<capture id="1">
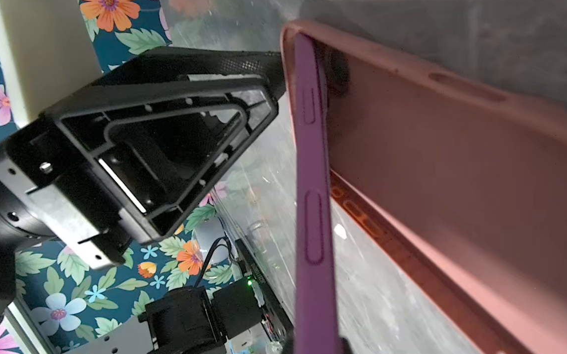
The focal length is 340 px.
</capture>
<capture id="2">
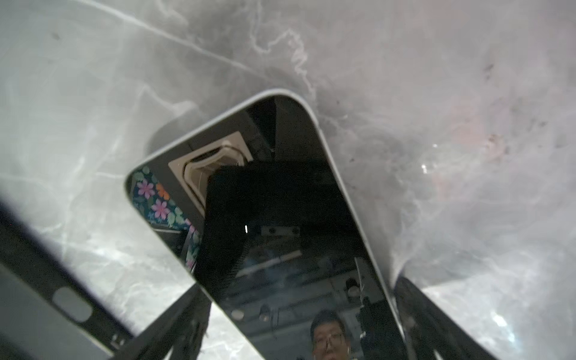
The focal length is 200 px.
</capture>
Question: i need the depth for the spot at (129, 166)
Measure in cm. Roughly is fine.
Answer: approx. 8cm

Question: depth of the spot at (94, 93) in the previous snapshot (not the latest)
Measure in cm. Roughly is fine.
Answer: approx. 14cm

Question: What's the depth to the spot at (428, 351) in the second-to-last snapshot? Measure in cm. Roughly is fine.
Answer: approx. 15cm

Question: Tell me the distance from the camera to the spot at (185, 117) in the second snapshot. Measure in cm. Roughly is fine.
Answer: approx. 7cm

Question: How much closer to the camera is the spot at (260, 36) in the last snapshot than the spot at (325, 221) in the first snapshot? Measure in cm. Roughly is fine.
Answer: 2cm

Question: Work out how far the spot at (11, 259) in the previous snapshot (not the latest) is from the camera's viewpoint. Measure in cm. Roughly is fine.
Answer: approx. 22cm

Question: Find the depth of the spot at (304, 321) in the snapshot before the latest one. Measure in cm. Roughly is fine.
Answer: approx. 7cm

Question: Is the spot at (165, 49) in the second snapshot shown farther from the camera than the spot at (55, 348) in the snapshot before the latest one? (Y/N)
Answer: N

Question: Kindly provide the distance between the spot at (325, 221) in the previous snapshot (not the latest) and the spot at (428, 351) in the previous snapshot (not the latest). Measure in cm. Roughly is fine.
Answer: approx. 11cm

